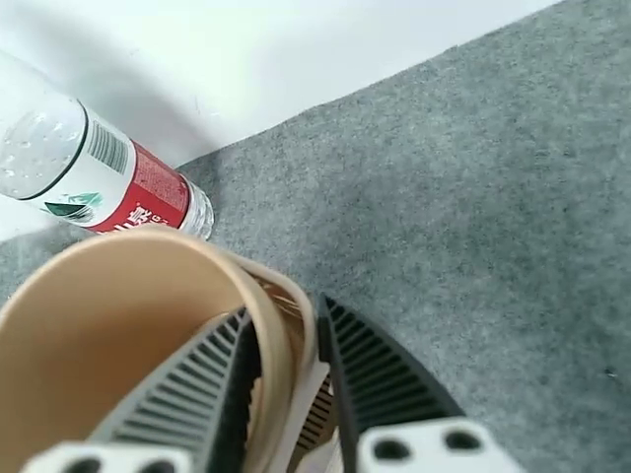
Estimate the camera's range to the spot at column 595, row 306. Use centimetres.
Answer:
around 20.0 cm
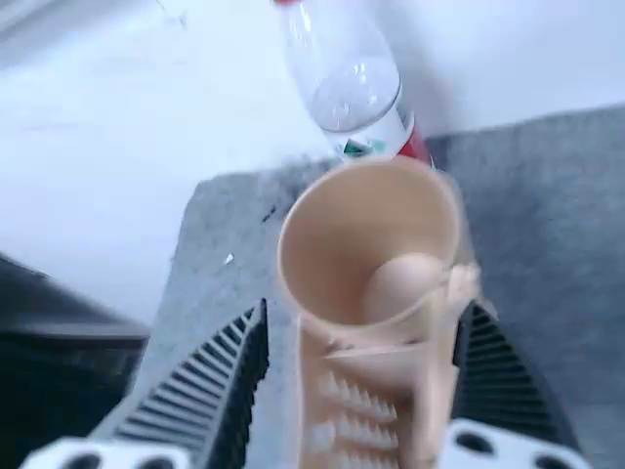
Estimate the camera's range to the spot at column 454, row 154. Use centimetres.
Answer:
around 33.4 cm
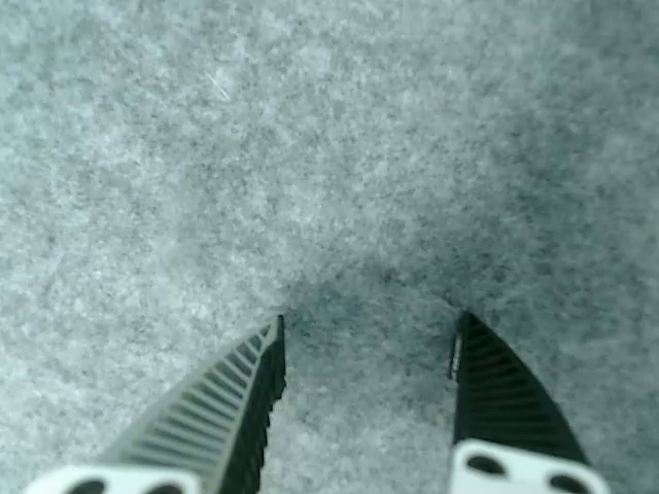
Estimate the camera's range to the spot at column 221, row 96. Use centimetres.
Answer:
around 11.0 cm
